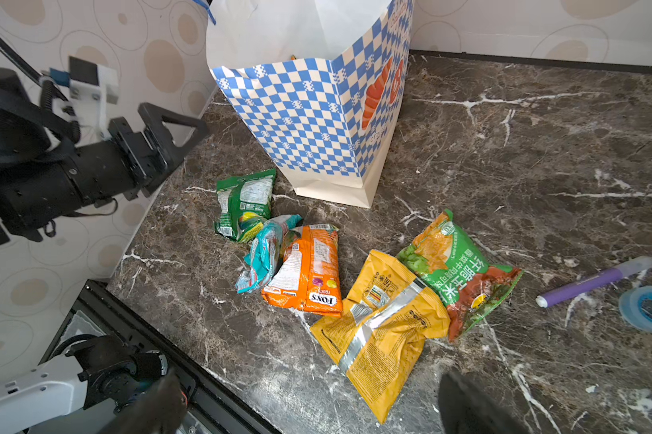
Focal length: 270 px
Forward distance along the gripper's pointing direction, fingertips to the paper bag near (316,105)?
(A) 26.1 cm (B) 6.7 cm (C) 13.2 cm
A
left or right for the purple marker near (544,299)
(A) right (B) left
A
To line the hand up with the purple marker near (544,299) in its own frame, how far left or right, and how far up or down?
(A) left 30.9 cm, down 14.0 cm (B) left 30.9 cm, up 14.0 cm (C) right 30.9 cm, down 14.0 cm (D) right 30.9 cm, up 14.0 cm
C
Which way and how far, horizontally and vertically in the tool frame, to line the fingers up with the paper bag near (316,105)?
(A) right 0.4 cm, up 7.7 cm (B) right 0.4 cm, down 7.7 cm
A
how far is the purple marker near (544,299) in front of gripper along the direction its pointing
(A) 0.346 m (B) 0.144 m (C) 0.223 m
C
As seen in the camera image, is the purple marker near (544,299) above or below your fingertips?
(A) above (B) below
A
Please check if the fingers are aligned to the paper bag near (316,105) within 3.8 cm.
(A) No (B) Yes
A
